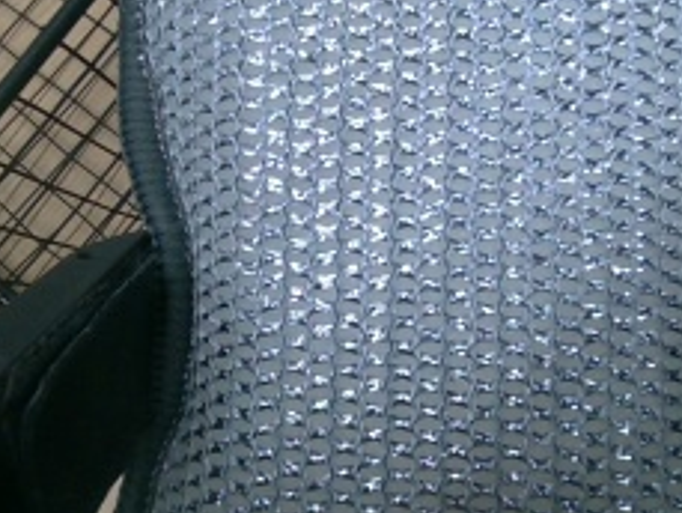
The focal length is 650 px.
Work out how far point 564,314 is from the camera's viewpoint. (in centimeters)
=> 7.8
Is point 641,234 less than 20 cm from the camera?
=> yep
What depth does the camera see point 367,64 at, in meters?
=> 0.078
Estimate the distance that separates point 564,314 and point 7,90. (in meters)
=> 0.103
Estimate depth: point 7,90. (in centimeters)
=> 11.8
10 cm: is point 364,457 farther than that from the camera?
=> nope
